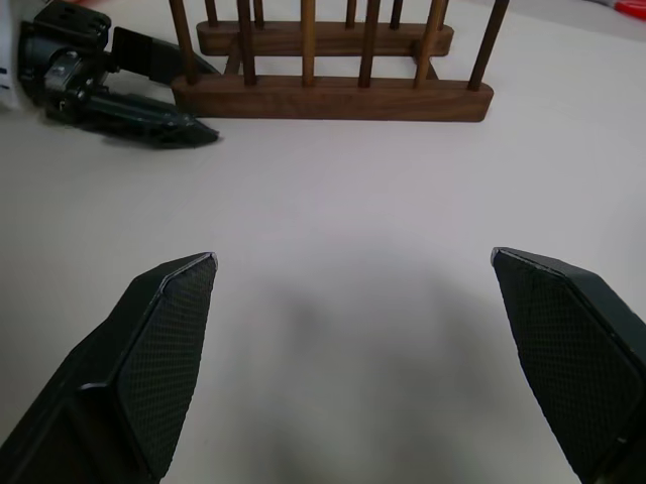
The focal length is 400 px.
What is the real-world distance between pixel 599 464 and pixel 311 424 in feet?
0.308

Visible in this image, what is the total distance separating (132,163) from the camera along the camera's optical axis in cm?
23.9

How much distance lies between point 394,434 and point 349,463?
0.018 m

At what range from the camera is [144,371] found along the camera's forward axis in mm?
64

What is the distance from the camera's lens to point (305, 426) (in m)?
0.139

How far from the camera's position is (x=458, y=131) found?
26.8 cm

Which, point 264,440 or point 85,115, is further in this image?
point 85,115

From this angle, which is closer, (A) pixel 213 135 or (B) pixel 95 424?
(B) pixel 95 424

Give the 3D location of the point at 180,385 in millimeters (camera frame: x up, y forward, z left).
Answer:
(-28, 78, 27)

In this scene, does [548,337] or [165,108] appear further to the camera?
[165,108]

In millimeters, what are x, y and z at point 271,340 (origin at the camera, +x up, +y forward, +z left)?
(-39, 159, 18)

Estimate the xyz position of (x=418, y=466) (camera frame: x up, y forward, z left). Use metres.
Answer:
(-0.072, 0.127, -0.033)

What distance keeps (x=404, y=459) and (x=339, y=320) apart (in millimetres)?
57

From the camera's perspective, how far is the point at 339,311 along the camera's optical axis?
0.554 ft

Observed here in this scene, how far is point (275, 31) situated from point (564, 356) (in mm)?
329

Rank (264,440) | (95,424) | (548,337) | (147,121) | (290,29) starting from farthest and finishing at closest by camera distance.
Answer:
(290,29) → (147,121) → (264,440) → (548,337) → (95,424)

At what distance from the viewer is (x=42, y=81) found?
22.6 centimetres

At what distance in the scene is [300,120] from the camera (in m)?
0.272

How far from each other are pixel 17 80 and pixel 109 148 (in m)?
0.059

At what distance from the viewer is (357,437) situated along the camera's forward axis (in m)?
0.136

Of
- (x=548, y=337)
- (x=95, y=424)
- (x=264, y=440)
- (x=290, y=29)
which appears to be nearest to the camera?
(x=95, y=424)

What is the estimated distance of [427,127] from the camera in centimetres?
27.0
